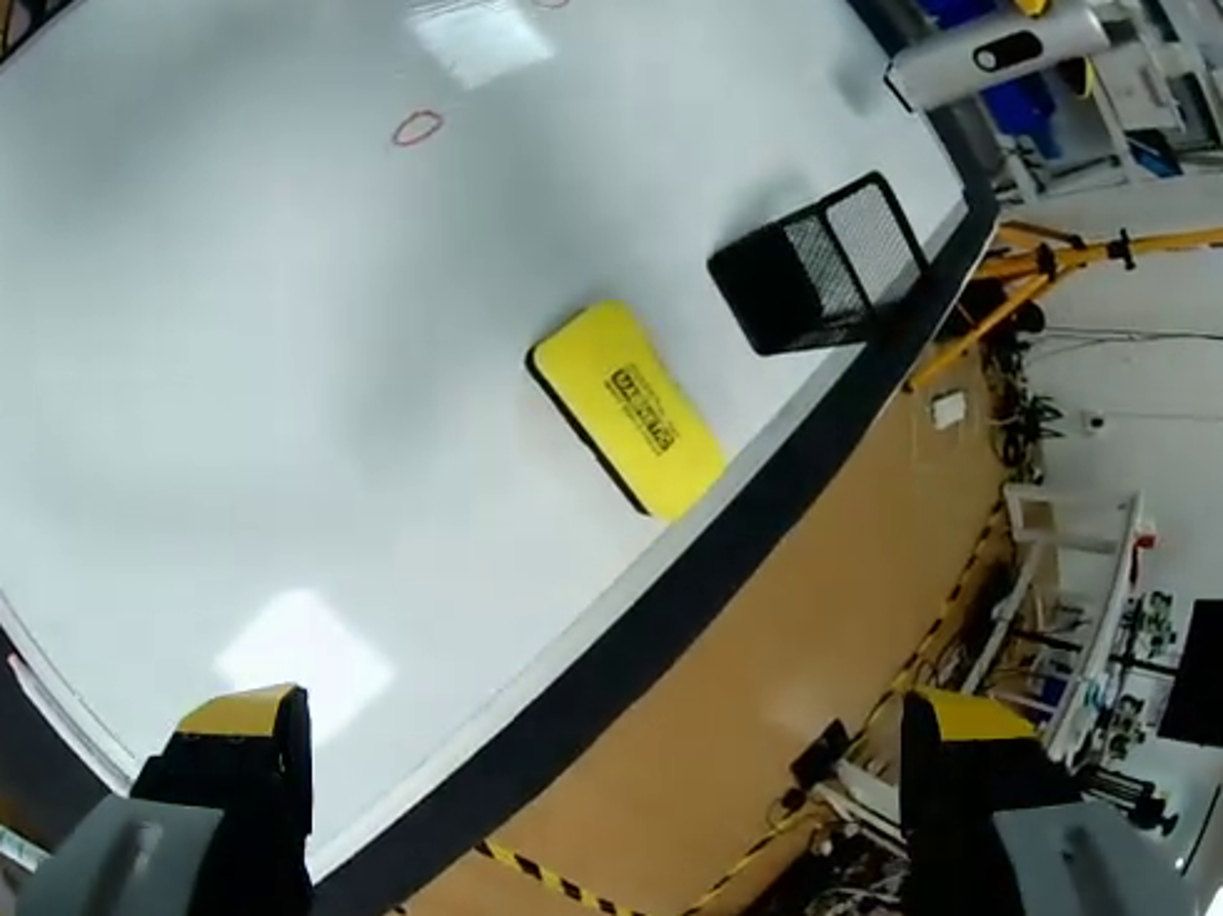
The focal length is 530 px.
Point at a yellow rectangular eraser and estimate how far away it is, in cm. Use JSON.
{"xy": [602, 373], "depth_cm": 24.0}
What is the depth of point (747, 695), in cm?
134.8
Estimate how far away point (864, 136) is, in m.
0.361
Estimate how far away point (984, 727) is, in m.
0.065
